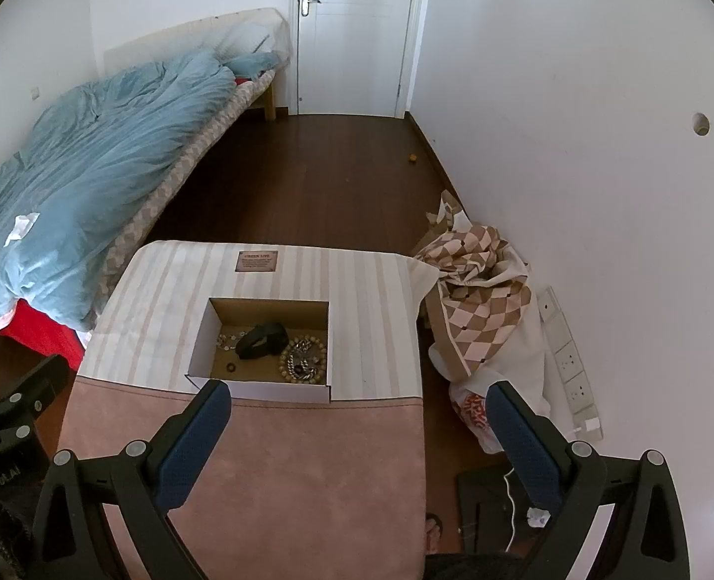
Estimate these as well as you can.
Query: Check the photo: how much farther is point x=341, y=54 than point x=100, y=371 in millimeters?
Result: 1408
Query: Would point x=473, y=186 be farther from the viewpoint than point x=266, y=284? Yes or no?
Result: Yes
Query: Is point x=445, y=478 at less than 360 millimeters from the camera? Yes or no?
Result: No
Query: How much distance lies between point x=395, y=110 and point x=445, y=478, point to point in millimeters?
Result: 2464
Query: Measure the straight-line distance from point x=266, y=284 to point x=100, y=371. [millimeters]
Result: 338
